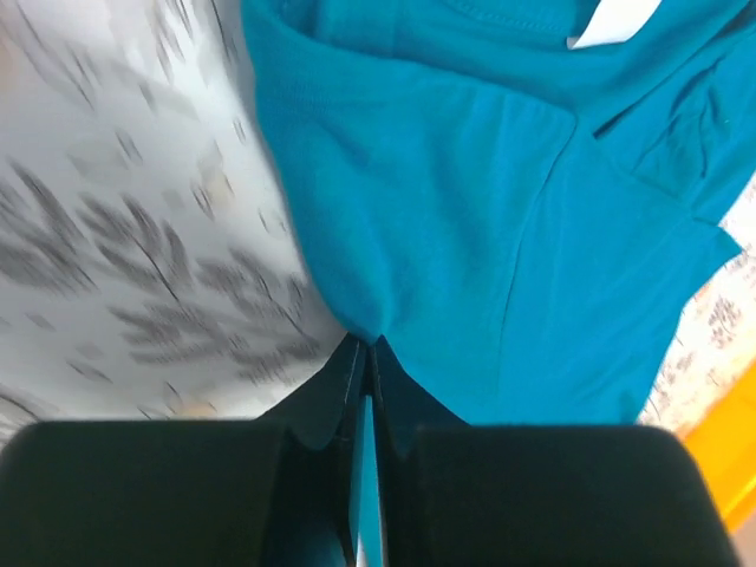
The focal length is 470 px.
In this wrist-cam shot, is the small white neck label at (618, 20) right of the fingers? yes
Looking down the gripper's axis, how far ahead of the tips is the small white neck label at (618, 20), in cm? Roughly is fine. 6
